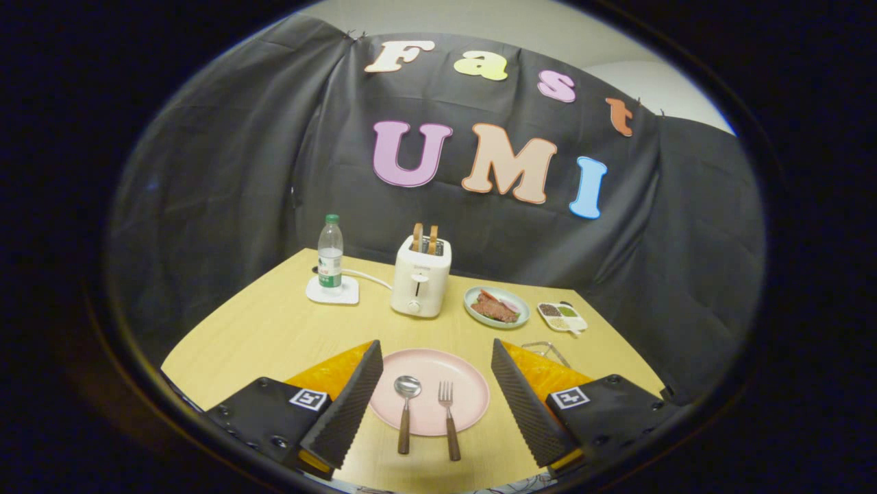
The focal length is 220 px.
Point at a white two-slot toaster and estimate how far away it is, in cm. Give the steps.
Location: (421, 268)
Opposite edges: (394, 272), (447, 280)
Size in pixels = √((447 − 394)² + (280 − 272)²) = 54 px
Real size ≈ 11.4 cm
Distance = focal length × real size / size in pixels = 220 × 11.4 / 54 = 46.4 cm
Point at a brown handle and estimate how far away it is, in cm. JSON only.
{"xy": [449, 420], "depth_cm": 24.8}
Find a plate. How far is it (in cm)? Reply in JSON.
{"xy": [516, 300], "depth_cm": 66.7}
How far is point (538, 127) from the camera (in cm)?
72.5
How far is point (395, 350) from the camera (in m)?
0.391
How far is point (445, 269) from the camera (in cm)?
47.7
